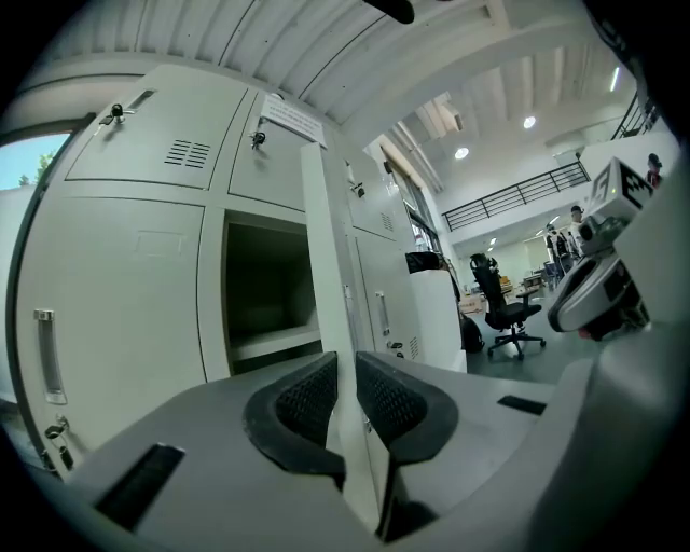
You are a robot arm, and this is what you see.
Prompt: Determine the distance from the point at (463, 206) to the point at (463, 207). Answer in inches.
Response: About 2.2 inches

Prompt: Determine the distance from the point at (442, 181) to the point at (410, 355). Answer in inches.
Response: About 284.9 inches

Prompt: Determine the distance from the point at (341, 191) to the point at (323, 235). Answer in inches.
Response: About 14.6 inches

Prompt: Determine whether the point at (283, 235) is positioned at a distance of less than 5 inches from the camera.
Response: No

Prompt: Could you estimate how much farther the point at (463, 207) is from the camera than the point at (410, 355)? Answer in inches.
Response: About 186.0 inches

